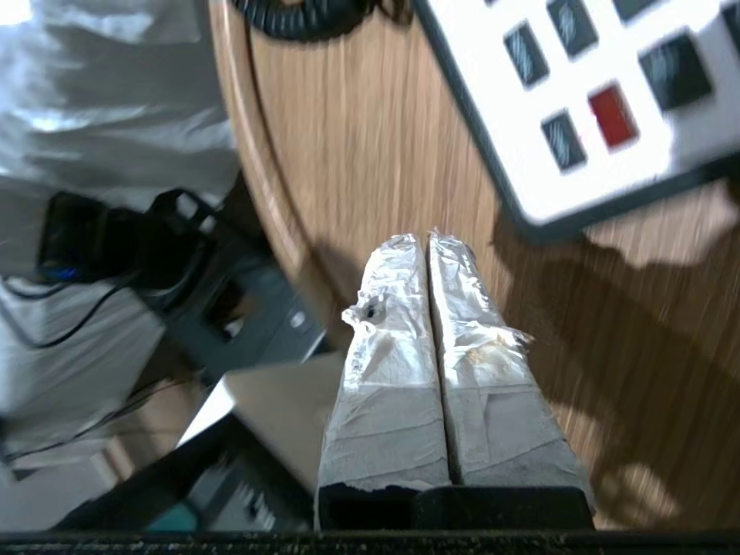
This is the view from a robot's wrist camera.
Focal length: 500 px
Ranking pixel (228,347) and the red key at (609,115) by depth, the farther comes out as pixel (228,347).
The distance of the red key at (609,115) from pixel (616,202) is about 19 mm.
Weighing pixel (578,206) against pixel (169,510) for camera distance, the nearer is pixel (578,206).
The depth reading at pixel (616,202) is 112 mm.
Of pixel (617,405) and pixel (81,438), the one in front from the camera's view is pixel (617,405).
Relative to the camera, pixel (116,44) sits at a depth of 452 mm.
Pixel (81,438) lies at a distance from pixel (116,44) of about 1218 mm.
